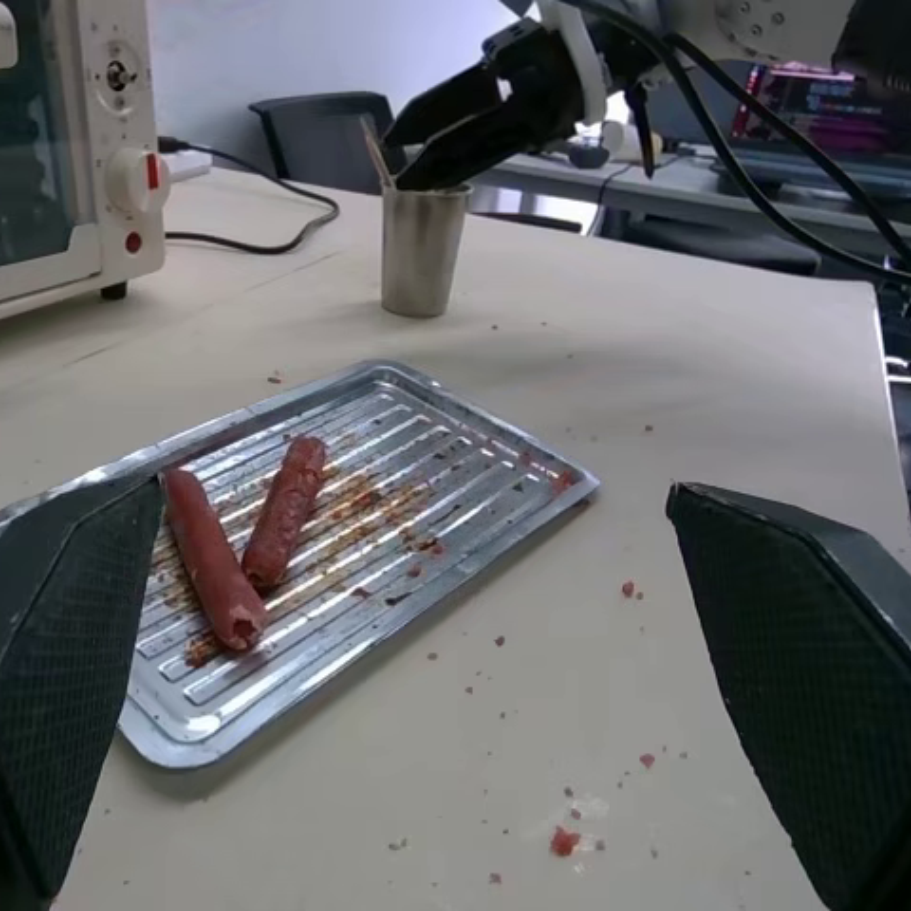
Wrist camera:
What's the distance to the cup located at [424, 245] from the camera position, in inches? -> approximately 19.1in
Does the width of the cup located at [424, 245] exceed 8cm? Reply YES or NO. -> NO
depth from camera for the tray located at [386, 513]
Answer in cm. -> approximately 30.1cm
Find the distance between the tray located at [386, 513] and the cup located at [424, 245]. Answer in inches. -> approximately 9.8in
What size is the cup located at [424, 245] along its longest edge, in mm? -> approximately 86mm
